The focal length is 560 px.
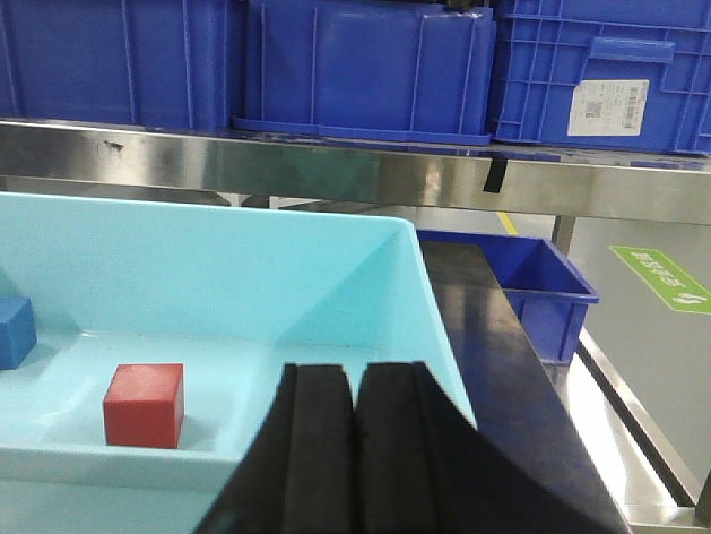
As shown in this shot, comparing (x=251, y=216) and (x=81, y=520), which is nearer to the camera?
(x=81, y=520)

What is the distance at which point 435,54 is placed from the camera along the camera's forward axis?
73.3 centimetres

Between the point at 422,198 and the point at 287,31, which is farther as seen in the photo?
the point at 287,31

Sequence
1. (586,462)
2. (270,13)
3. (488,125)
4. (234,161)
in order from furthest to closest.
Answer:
(488,125), (270,13), (234,161), (586,462)

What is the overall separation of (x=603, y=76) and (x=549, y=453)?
603 millimetres

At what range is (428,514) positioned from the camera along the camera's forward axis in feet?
0.234

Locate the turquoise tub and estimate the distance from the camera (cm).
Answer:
(252, 278), 38.8 cm

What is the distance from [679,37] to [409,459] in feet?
2.733

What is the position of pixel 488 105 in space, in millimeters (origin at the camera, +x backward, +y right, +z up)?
(-797, 191, 232)

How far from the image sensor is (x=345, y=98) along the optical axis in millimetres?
748

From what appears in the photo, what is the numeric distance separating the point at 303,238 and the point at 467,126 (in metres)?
0.464

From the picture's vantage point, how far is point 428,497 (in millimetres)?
74

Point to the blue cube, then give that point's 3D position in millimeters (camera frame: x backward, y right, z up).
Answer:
[9,332], at (-347, -213, -40)

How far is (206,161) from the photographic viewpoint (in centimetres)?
59.1

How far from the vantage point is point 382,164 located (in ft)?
1.939

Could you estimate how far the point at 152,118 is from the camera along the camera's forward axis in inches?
25.54

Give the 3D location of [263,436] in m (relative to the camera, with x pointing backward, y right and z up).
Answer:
(-0.090, -0.015, -0.027)

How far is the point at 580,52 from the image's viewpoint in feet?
2.429

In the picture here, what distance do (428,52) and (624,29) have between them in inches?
9.96
